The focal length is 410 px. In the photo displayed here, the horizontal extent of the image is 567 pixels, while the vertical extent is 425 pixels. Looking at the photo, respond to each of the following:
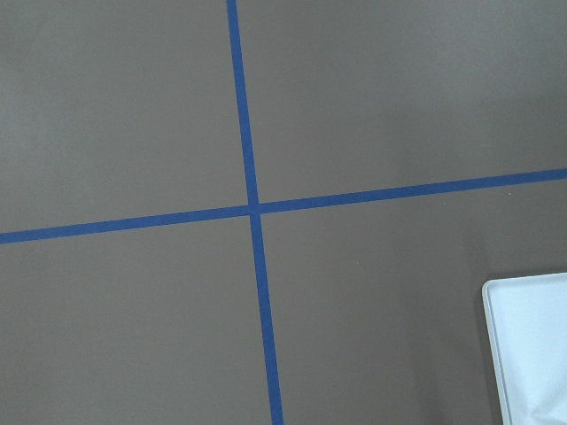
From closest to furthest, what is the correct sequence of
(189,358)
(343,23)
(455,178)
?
1. (189,358)
2. (455,178)
3. (343,23)

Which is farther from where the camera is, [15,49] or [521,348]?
[15,49]

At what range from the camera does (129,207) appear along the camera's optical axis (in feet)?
1.28

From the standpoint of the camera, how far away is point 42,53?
416mm

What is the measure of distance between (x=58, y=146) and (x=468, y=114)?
40.3cm

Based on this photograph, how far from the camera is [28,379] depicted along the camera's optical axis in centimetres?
36.2

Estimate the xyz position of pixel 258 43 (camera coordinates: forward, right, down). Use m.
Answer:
(0.419, -0.026, -0.174)

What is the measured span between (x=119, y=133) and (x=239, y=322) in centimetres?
21.6

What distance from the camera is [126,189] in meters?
0.39

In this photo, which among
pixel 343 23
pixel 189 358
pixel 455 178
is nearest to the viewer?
pixel 189 358

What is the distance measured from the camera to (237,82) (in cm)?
41.2

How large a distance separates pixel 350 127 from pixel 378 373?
23.0 centimetres

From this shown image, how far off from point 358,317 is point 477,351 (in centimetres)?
11.0

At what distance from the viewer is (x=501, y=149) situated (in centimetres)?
40.1

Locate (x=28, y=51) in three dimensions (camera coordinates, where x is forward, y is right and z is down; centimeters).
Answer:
(41.6, -25.9, -16.6)

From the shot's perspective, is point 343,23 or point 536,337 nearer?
point 536,337

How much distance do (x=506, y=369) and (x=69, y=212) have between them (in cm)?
42.3

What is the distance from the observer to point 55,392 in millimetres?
360

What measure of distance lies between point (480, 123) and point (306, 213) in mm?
195

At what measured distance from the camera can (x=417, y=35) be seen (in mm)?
422

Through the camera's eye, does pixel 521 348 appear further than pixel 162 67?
No

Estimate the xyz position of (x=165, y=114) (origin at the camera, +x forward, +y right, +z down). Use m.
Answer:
(0.405, -0.117, -0.099)

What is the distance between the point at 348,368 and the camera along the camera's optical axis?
36.5cm
